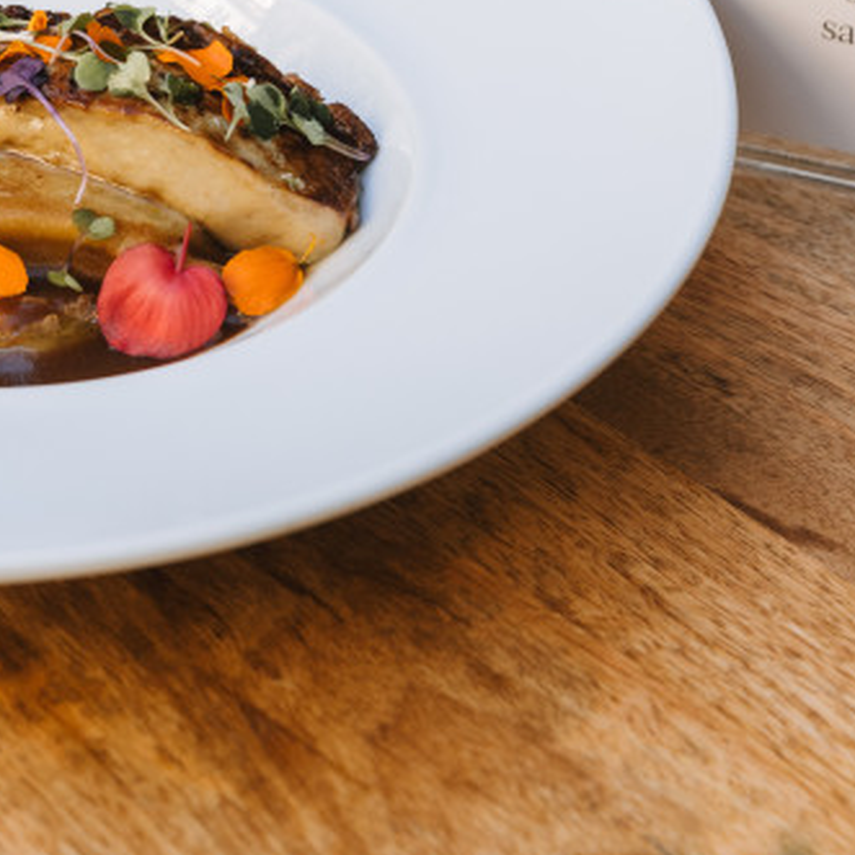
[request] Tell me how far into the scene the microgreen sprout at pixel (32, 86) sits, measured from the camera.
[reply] Roughly 741 mm
